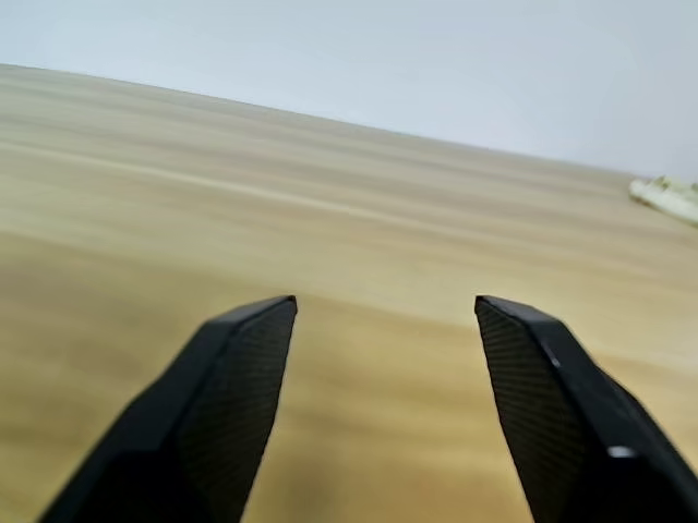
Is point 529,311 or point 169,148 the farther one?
point 169,148

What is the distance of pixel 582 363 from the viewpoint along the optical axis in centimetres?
6.1

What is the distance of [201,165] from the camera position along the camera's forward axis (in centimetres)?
31.8

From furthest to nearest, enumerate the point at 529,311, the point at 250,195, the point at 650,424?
the point at 250,195 > the point at 529,311 > the point at 650,424

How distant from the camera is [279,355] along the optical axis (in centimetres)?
9.1

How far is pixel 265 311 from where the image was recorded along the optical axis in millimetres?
80

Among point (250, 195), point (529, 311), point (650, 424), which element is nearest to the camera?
point (650, 424)

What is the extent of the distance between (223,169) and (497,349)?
0.310 metres

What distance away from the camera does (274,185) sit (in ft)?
1.012

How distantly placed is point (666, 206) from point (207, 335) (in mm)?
574

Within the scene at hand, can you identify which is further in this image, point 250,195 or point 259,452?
point 250,195

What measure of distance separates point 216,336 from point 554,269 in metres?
0.276

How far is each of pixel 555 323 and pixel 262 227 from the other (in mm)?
217

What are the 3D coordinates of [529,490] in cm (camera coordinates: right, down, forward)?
(3.5, 4.3, 6.8)

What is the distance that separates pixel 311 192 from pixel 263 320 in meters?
0.252

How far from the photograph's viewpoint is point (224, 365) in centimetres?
6.1

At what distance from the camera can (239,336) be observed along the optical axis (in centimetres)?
6.7

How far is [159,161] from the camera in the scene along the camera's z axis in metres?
0.309

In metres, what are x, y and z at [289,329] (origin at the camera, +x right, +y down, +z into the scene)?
(-0.020, 0.014, 0.098)

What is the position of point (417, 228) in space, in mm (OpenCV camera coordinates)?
(52, -45, 284)

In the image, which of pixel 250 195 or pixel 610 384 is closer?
pixel 610 384

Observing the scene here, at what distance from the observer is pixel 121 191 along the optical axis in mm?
256

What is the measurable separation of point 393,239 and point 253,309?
0.197 meters
